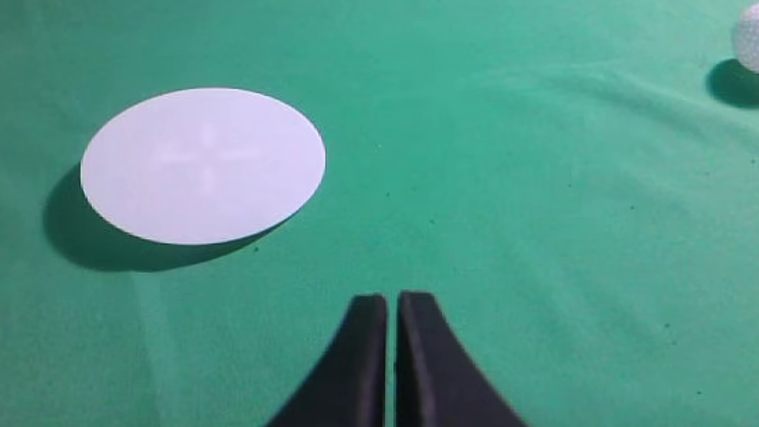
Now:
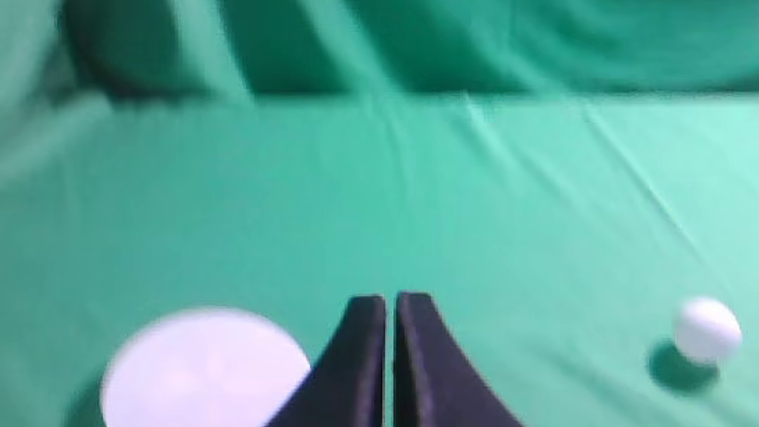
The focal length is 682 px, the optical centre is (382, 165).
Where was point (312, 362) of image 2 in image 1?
[318, 126]
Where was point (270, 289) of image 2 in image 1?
[263, 67]
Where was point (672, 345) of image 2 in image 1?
[731, 62]
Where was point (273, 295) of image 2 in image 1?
[267, 72]
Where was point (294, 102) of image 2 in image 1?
out of view
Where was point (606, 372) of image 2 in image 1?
[658, 95]
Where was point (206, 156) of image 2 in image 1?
out of view
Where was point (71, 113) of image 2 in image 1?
out of view
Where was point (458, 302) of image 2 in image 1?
[478, 54]
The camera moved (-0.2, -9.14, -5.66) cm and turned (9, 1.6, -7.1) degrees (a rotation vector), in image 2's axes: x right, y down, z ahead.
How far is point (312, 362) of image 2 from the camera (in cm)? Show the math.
Same point in image 1: (318, 126)
Lens distortion: small
With the camera's turn undone = (318, 126) rotated by (-9, -1.6, 7.1) degrees = (297, 224)
Shift in y = 224 - 362 = -138 px
Pixels from centre = 224 - 165 = 59 px
Depth = (focal length × move down - pixels from centre × move ahead) / shift = (682 × (-9.14) - 59 × (-5.66)) / (-138) = (-6233.48 - (-333.94)) / (-138) = -5899.54 / (-138) = 42.8 cm
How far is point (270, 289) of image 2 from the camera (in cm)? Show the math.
Same point in image 1: (263, 67)
Lens distortion: small
With the camera's turn undone = (263, 67) rotated by (-9, -1.6, 7.1) degrees = (251, 159)
Shift in y = 159 - 289 = -130 px
Pixels from centre = 159 - 165 = -6 px
Depth = (focal length × move down - pixels from centre × move ahead) / shift = (682 × (-9.14) - (-6) × (-5.66)) / (-130) = (-6233.48 - 33.96) / (-130) = -6267.44 / (-130) = 48.2 cm
